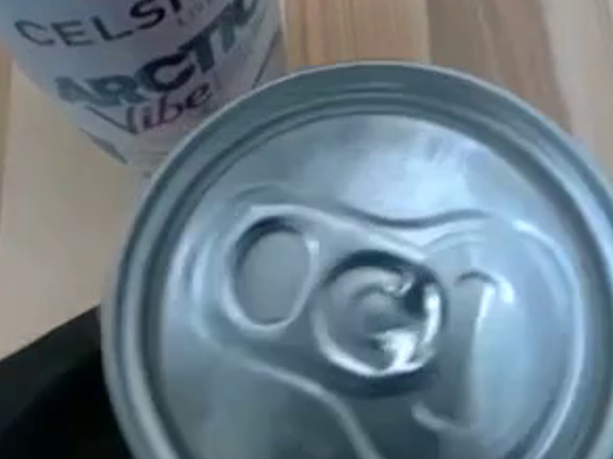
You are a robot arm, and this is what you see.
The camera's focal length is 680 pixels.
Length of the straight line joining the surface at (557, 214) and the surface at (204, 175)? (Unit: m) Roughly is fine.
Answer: Best guess: 0.04 meters.
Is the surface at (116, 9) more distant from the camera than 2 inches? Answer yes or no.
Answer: yes
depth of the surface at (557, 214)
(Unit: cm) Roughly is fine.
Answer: 7 centimeters, roughly.
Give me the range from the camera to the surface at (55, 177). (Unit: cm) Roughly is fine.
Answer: Approximately 20 centimeters.
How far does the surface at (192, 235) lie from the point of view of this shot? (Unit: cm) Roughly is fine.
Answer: 7 centimeters from the camera.
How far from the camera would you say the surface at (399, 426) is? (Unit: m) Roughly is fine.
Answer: Depth: 0.07 meters.
